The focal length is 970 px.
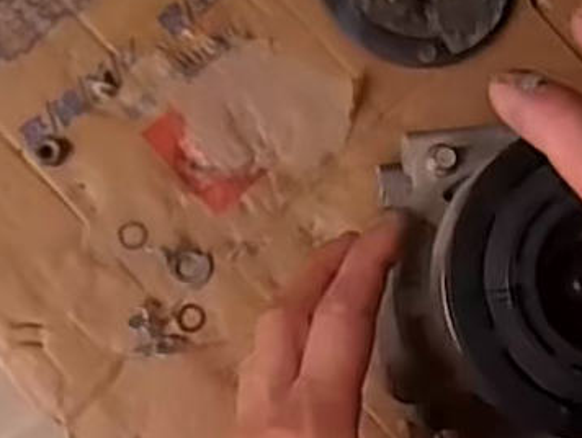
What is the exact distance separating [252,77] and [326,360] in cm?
22.0

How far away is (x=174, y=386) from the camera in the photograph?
0.47 meters

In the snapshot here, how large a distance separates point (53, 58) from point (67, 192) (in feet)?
0.22

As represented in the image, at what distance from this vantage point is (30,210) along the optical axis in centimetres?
47.7

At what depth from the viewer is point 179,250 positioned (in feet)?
1.57

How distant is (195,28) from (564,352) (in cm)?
28.2

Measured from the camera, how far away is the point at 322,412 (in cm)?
29.9

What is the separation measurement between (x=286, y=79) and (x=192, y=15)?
0.191 feet

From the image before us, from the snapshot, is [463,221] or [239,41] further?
[239,41]

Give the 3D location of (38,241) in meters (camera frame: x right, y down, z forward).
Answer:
(-0.120, 0.011, 0.474)

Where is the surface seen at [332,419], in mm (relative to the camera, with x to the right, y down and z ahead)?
(13, 62, 299)

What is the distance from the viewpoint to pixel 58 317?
1.531 ft

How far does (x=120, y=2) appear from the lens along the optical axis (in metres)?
0.50

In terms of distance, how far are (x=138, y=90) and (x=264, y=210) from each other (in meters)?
0.09

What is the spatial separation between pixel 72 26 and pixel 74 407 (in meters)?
0.19

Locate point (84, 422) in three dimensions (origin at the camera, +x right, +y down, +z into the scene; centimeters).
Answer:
(-9.7, 9.6, 46.1)

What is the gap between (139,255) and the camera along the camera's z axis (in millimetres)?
478

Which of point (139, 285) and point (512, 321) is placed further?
point (139, 285)

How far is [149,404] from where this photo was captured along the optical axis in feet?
1.52

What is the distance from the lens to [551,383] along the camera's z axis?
292mm

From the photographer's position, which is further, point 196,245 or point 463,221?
point 196,245
